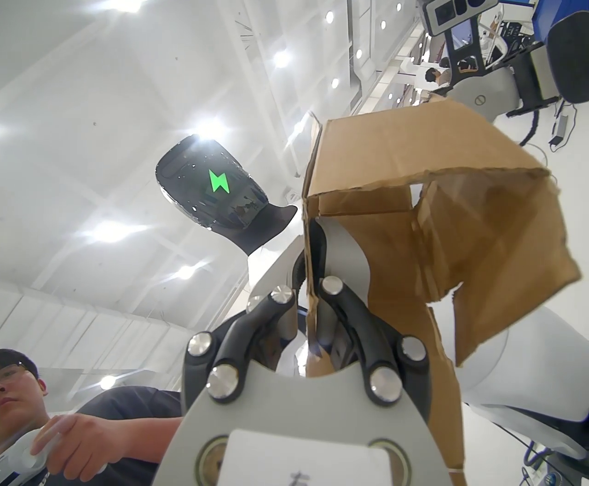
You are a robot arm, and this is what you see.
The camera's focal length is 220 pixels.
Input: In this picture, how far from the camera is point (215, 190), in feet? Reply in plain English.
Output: The distance from the camera to point (215, 190) is 1.4 feet.
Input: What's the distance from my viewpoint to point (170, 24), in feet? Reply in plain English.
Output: Point (170, 24) lies at roughly 8.3 feet from the camera.
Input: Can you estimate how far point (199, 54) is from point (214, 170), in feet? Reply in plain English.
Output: The direct distance between point (214, 170) and point (199, 54) works out to 12.0 feet.
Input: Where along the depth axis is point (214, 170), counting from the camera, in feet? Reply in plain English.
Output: From the lens, point (214, 170) is about 1.4 feet away.
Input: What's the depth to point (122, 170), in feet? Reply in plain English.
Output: Point (122, 170) lies at roughly 9.5 feet from the camera.
